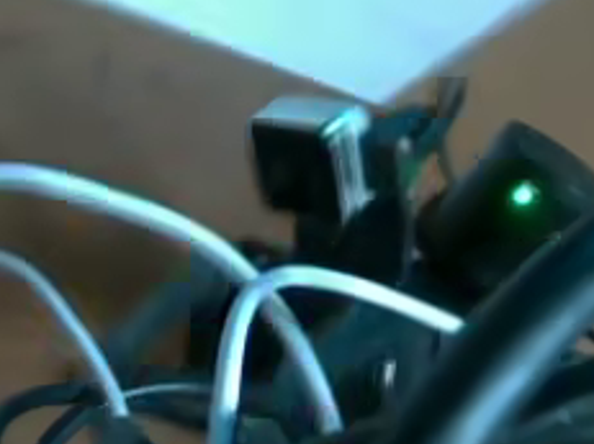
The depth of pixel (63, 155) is 62.5cm.
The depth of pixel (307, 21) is 95.9cm.
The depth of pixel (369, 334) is 28.9cm.
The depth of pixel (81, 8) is 73.9cm.
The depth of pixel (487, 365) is 6.8cm.
